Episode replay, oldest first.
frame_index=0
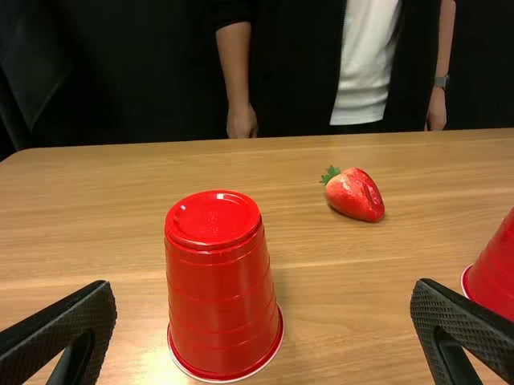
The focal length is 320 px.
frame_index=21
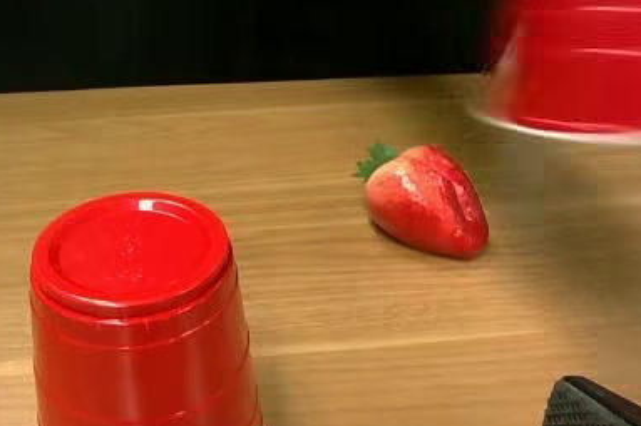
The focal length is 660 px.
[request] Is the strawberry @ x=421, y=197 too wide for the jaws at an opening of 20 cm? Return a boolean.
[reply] False
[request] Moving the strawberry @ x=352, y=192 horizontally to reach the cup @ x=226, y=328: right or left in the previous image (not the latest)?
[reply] Left
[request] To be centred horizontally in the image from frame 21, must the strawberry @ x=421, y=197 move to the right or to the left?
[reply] Left
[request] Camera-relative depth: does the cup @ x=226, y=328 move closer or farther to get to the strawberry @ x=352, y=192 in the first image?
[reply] Farther
